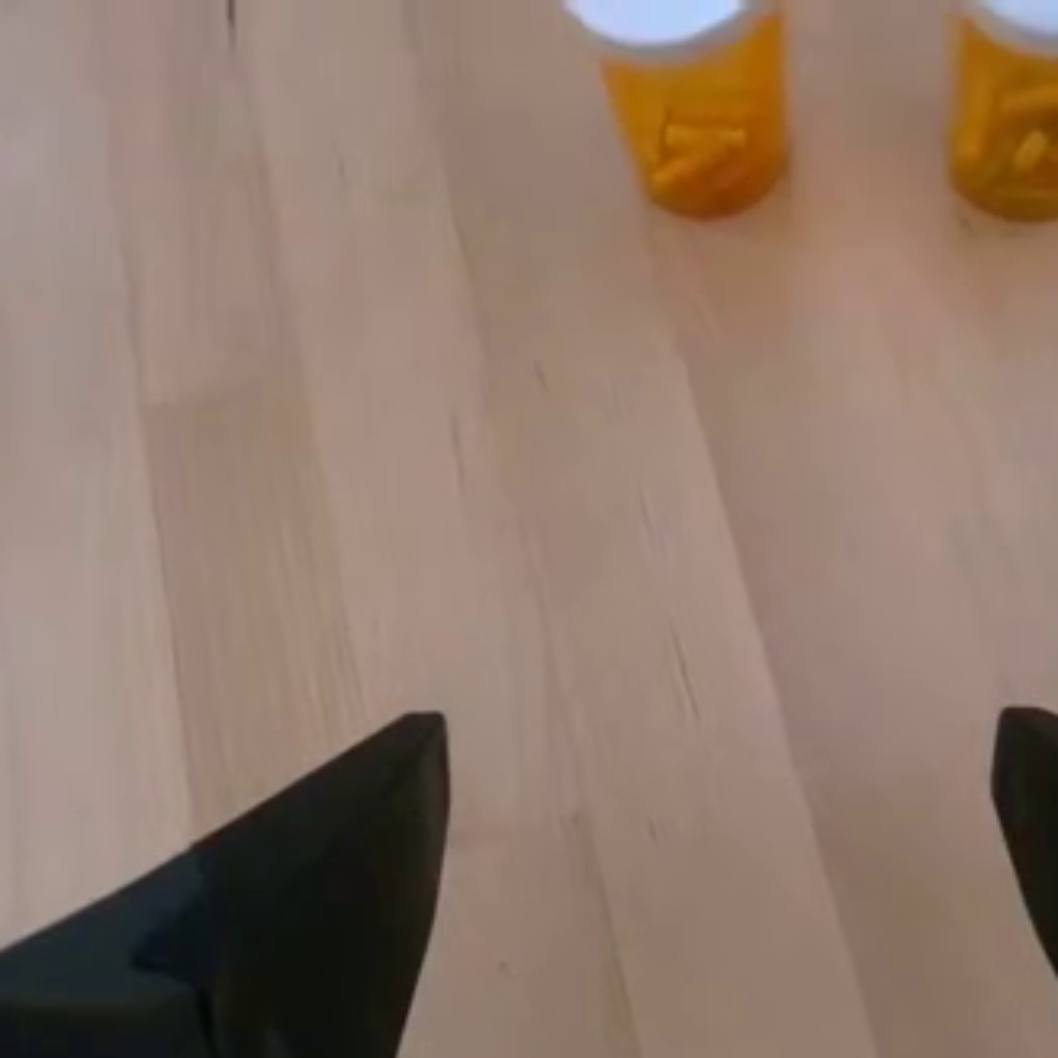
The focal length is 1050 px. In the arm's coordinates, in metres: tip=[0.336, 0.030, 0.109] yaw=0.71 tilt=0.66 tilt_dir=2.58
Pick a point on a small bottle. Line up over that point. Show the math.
Small bottle: pixel (693, 49)
Spot straight below the gripper: (801, 812)
Offset right in the image ≈ -0.010 m
Offset up in the image ≈ 0.135 m
Image right, in the arm's axes = (cos(yaw), sin(yaw)) = (cos(0.71), sin(0.71)) = (0.758, 0.652)
Image up, in the arm's axes = (-sin(yaw), cos(yaw)) = (-0.652, 0.758)
Move = offset right × image right + offset up × image up = -0.010 × (0.758, 0.652) + 0.135 × (-0.652, 0.758) = (-0.096, 0.096) m
New position = tip + move = (0.336, 0.030) + (-0.096, 0.096) = (0.240, 0.126) m
Distance to move = √((-0.096)² + 0.096²) = 0.136 m
Lined up to begin with (within 0.02 m)? 0.136 ≥ 0.02, so no
